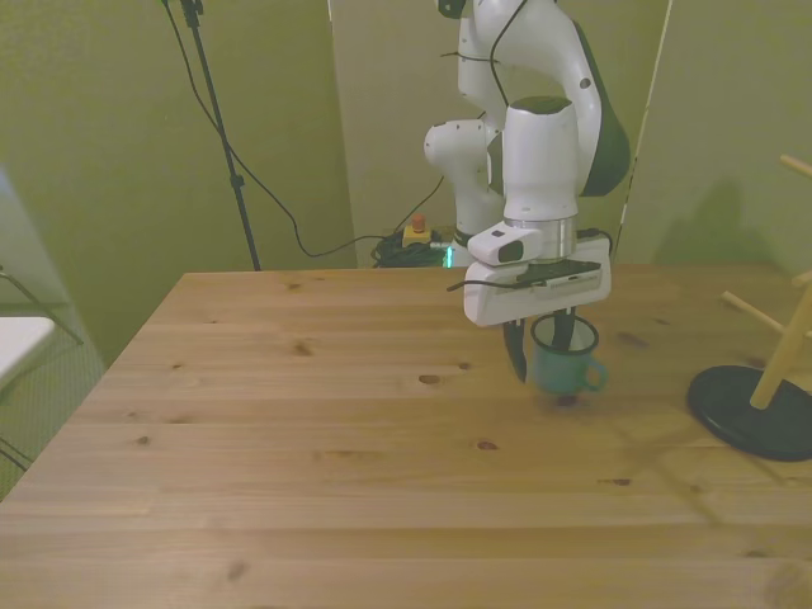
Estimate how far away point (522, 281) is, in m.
0.61
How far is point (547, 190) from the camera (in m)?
0.55
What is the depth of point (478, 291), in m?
0.59
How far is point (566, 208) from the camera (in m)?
0.57
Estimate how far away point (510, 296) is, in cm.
60.8
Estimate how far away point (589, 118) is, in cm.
63.8
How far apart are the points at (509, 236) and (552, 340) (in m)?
0.18
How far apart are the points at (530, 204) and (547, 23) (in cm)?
28.4
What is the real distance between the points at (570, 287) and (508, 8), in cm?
38.4
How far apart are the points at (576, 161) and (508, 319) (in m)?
0.20
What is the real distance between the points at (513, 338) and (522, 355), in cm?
3.0
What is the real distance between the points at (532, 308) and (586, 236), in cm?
11.6
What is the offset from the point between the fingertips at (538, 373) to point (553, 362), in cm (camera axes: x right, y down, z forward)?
2.2, -1.5, 0.2
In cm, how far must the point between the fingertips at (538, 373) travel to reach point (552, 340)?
4.9
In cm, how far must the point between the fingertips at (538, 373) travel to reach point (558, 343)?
5.2
